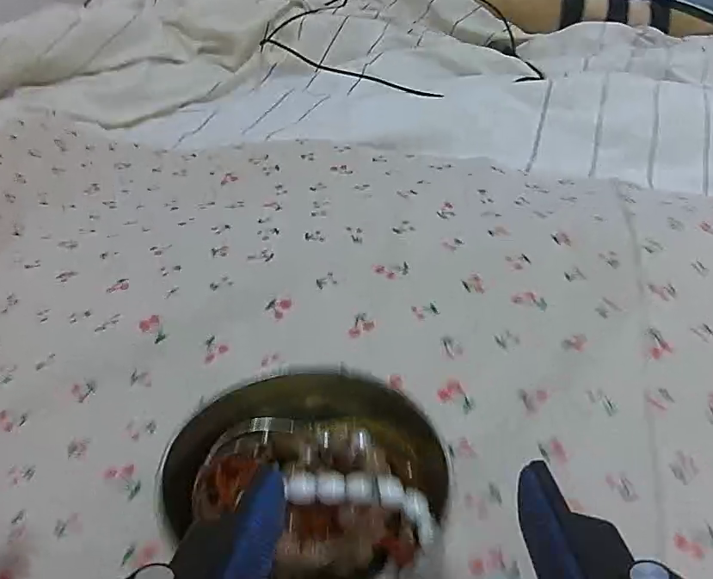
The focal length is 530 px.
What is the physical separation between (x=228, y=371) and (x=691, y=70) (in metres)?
0.675

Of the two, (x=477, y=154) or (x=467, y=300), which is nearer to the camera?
(x=467, y=300)

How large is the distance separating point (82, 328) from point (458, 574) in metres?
0.234

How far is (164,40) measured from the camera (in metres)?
0.640

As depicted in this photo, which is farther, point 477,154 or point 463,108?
point 463,108

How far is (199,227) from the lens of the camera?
14.13 inches

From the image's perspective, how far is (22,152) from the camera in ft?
1.448

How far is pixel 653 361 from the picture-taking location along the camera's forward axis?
0.230 m

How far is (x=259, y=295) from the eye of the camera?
0.292 meters

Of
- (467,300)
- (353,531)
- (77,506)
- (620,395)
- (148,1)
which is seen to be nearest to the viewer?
(353,531)

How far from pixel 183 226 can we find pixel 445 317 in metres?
0.201

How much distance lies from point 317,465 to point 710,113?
0.504 metres

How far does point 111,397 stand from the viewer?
0.238 m

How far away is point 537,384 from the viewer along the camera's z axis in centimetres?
23.1

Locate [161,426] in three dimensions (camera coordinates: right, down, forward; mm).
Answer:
(-91, 61, 227)

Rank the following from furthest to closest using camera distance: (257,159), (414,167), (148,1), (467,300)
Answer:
(148,1)
(257,159)
(414,167)
(467,300)

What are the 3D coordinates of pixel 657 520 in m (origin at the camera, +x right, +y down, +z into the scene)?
(0.114, 0.086, 0.163)

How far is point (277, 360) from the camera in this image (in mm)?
258

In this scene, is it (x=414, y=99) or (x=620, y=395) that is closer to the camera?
(x=620, y=395)

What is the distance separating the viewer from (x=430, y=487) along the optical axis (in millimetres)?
163

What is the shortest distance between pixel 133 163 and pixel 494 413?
0.436m

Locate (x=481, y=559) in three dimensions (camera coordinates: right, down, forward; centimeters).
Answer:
(4.4, 9.6, 16.8)

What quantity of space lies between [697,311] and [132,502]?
302mm
